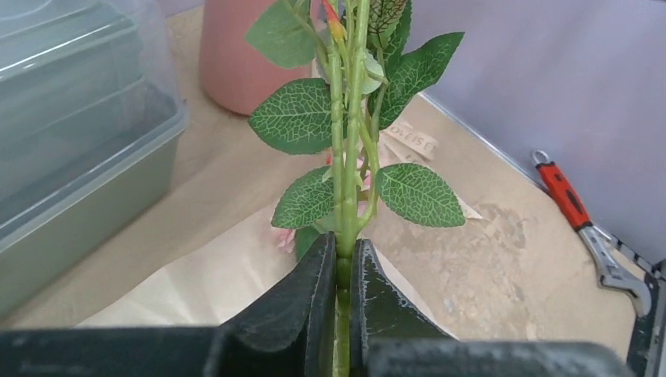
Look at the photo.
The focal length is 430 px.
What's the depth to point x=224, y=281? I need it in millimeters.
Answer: 406 millimeters
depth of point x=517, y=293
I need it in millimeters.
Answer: 486 millimeters
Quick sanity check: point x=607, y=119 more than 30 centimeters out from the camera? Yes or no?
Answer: yes
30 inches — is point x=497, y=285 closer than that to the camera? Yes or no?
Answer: yes
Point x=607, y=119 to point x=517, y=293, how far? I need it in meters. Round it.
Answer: 0.26 meters
